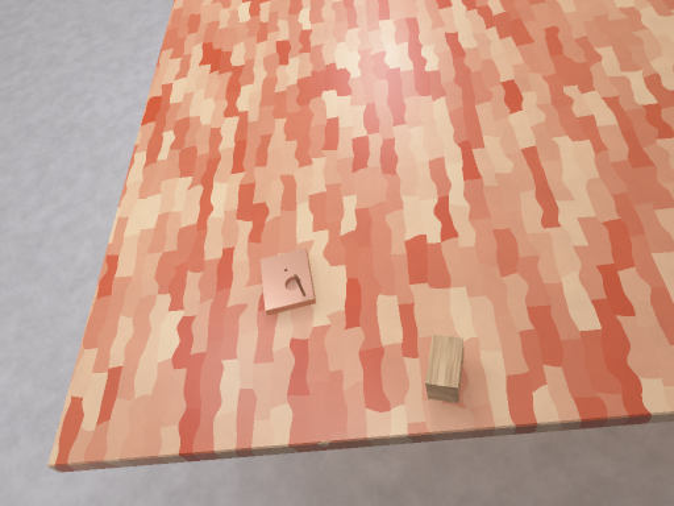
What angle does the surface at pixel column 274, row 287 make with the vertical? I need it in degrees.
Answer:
90 degrees.
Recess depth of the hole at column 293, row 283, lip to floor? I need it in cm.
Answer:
0.9 cm.
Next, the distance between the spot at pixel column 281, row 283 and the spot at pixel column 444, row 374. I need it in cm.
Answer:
26.7 cm.
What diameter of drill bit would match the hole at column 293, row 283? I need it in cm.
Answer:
2.3 cm.
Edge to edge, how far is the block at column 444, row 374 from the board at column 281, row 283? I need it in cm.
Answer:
17.3 cm.
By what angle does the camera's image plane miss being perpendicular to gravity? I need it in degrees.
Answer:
37 degrees.
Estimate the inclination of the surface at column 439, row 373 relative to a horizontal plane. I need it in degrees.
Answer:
0 degrees.
